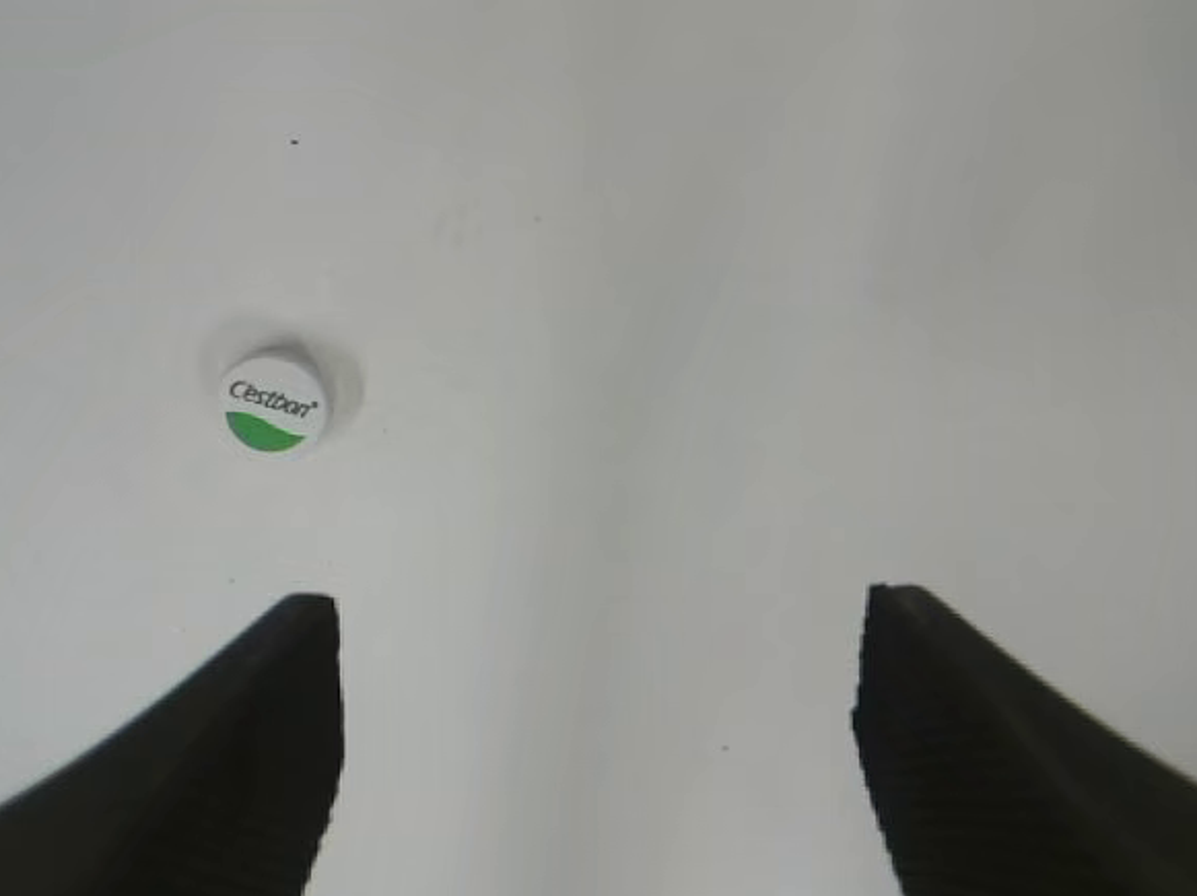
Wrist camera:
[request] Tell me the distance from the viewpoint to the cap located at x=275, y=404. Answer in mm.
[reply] Approx. 289 mm
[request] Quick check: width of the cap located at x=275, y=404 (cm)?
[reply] Approx. 2.9 cm
